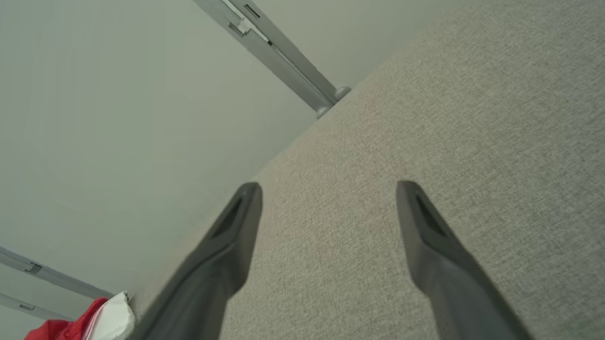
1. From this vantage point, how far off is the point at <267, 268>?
about 31.0cm
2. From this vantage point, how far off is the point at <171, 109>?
about 74.9cm
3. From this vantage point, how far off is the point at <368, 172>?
about 28.3cm
